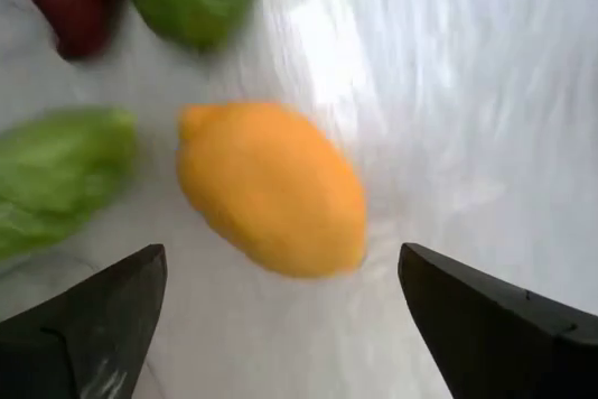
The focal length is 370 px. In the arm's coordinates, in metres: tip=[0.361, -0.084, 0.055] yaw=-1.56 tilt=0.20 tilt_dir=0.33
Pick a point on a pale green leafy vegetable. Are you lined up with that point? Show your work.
Pale green leafy vegetable: at (0, 197)
Spot straight below the gripper: (281, 216)
Gap right in the image ~ -0.098 m
Gap up in the image ~ 0.016 m
Image right, in the arm's axes = (cos(yaw), sin(yaw)) = (cos(-1.56), sin(-1.56)) = (0.011, -1.000)
Image up, in the arm's axes = (-sin(yaw), cos(yaw)) = (1.000, 0.011)
Move = gap right * image right + gap up * image up = -0.098 * (0.011, -1.000) + 0.016 * (1.000, 0.011) = (0.015, 0.098) m
Target = tip + move = (0.361, -0.084) + (0.015, 0.098) = (0.376, 0.014) m
Length of the move = sqrt(0.015**2 + 0.098**2) = 0.099 m
Lined up (within 0.02 m)? 0.099 >= 0.02, so no
